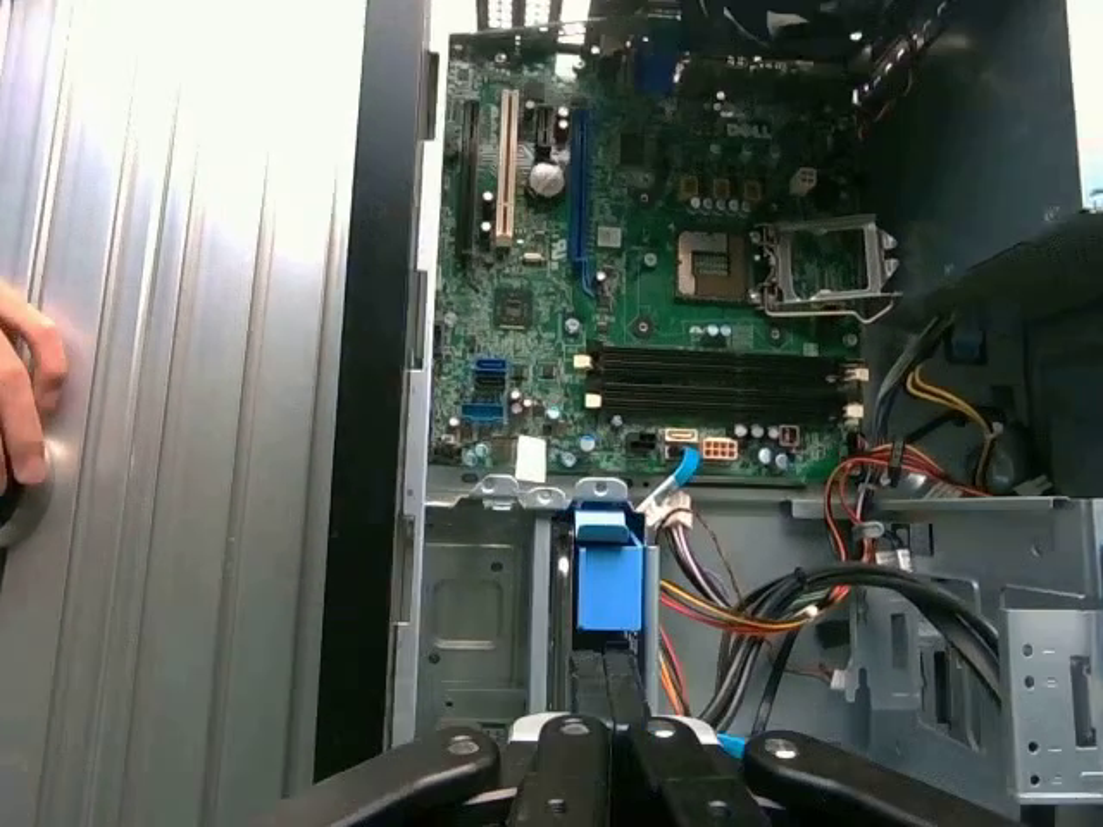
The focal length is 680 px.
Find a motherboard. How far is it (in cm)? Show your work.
Location: (629, 188)
Endpoints: (642, 474), (664, 53)
Span in the image = sqrt((664 - 642)^2 + (474 - 53)^2) = 422 px
Actual span: about 23.7 cm
Distance = focal length * actual span / span in the image = 680 * 23.7 / 422 = 38.2 cm
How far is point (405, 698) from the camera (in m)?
0.20
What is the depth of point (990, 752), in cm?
27.4
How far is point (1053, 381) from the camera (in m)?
0.38
